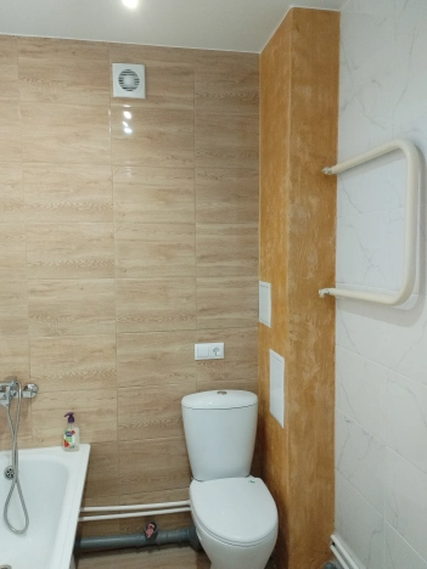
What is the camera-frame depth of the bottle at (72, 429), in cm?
203.4
